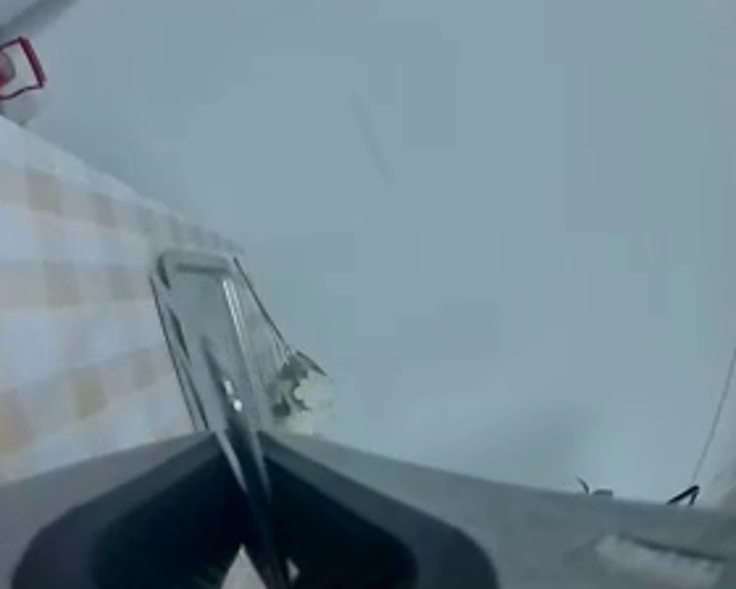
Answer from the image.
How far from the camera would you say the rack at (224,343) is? 49.5 cm
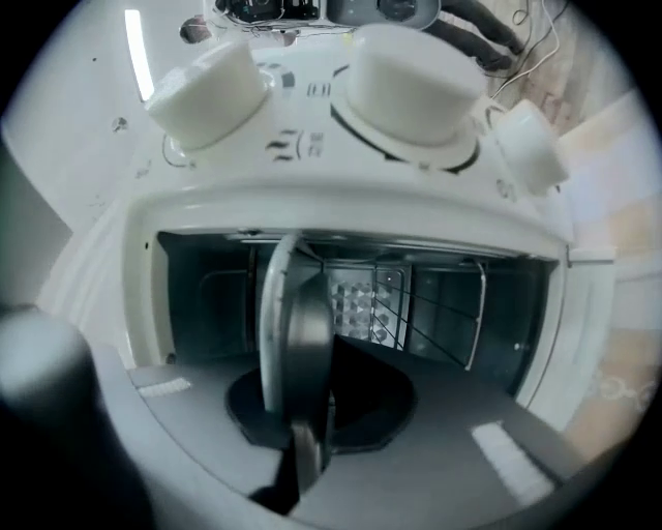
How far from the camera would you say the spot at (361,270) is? 28.0 cm
